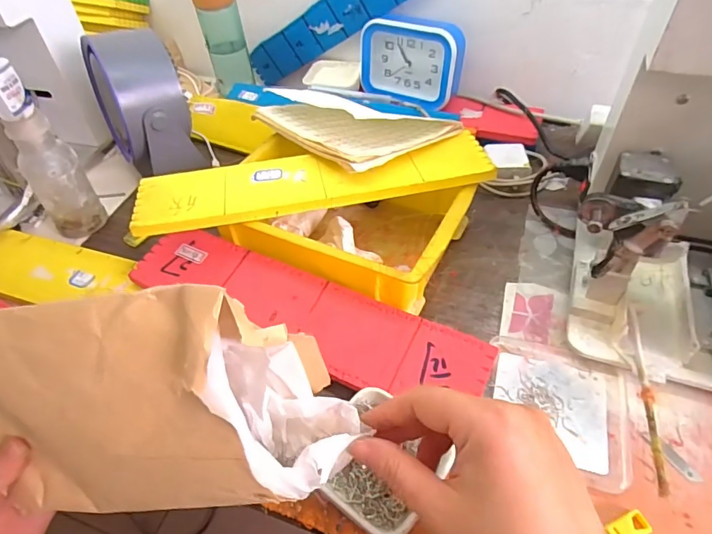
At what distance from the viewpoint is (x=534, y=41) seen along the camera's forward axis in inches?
23.83

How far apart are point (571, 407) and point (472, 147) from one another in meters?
0.262

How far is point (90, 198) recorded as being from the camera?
1.752 feet

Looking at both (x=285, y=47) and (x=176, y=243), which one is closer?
(x=176, y=243)

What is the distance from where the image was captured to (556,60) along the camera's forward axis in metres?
0.612

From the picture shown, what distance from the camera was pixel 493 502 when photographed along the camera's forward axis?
0.201 meters

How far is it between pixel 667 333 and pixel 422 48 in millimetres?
446

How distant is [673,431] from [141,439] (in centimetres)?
37.2

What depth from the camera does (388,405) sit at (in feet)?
0.838

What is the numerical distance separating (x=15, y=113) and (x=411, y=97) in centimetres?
47.1

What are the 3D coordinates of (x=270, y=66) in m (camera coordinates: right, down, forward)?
(-0.140, -0.326, 0.747)

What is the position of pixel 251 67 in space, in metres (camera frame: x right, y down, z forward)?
(-0.169, -0.320, 0.739)

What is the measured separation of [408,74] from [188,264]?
406mm

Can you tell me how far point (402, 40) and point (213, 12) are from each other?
0.265 meters

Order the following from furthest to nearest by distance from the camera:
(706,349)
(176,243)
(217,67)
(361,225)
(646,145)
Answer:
(217,67) > (361,225) > (176,243) > (646,145) > (706,349)

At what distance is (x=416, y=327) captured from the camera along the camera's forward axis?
401 millimetres

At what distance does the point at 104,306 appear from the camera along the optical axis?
213 millimetres

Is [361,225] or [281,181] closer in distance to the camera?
[281,181]

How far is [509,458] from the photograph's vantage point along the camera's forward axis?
0.677 ft

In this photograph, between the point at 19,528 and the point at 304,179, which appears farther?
the point at 304,179

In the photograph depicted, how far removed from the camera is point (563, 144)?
620 mm

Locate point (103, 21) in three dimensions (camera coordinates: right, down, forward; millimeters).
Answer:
(-388, -377, 697)

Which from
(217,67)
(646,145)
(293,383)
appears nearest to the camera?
(293,383)
